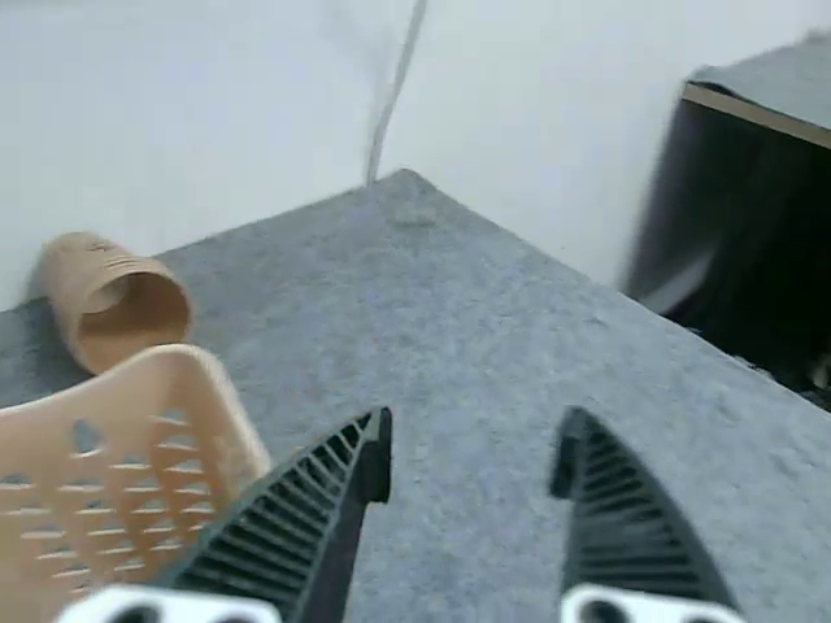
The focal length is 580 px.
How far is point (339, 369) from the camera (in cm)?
41.3
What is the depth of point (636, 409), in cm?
39.4
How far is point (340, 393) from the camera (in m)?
0.395
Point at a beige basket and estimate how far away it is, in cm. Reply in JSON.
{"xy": [120, 464], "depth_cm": 21.3}
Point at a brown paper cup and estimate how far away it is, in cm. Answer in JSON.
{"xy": [120, 304], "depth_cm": 45.1}
